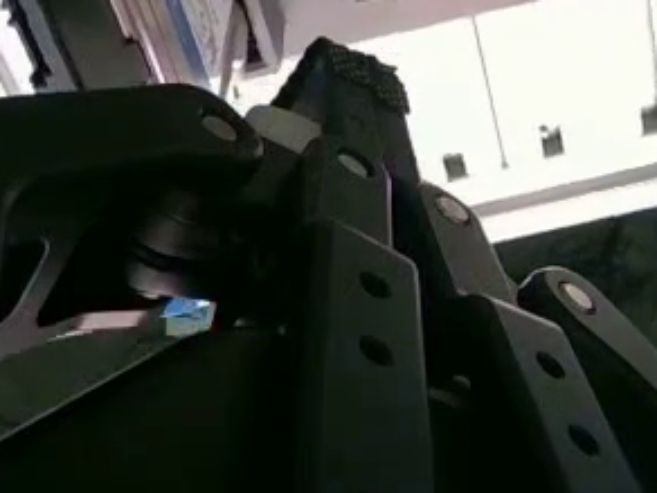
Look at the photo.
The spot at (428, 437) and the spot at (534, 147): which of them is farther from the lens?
The spot at (534, 147) is more distant.
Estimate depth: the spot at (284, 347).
8.9 centimeters from the camera.
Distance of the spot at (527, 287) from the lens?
Roughly 12.2 centimeters.
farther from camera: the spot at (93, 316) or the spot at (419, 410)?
Farther: the spot at (93, 316)
